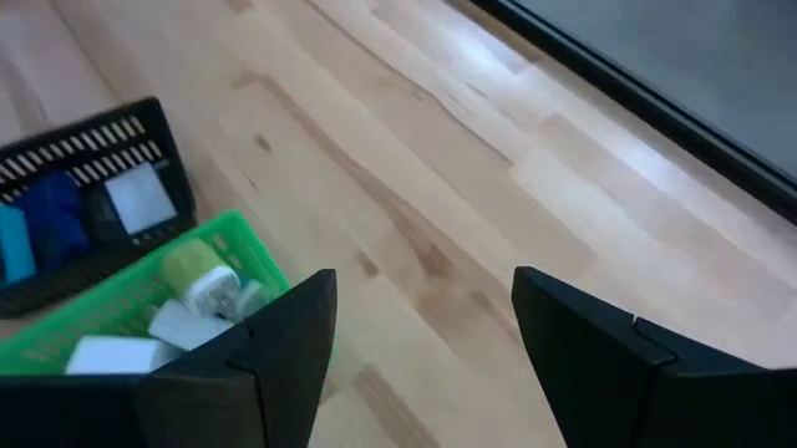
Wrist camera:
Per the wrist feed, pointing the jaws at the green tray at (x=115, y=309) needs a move down.
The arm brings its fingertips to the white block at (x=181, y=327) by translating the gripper 5.3 inches left, 3.3 inches down and 3.9 inches forward.
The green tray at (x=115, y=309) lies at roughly 9.2 inches from the camera.
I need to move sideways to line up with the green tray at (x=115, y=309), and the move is 6.9 inches left.
